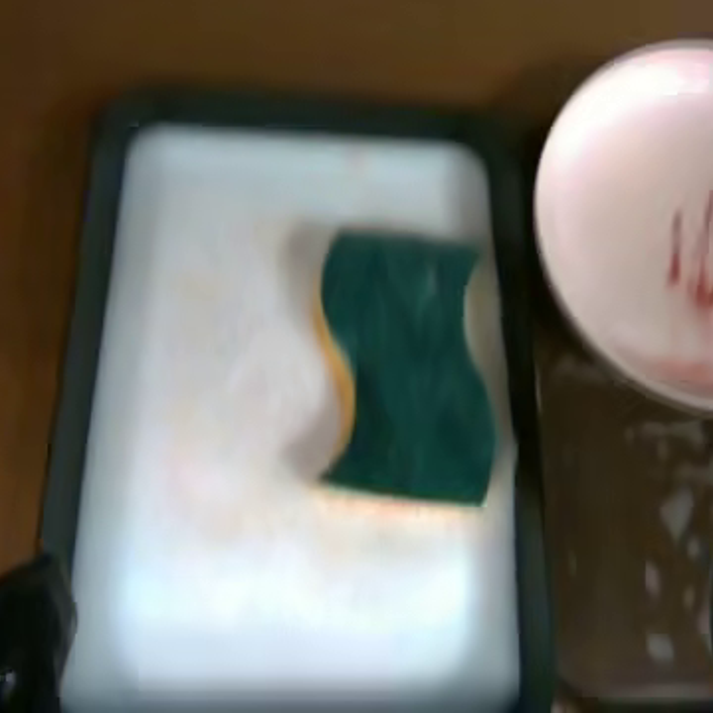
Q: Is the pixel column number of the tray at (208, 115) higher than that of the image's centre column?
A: No
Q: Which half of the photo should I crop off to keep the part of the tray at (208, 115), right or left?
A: Right
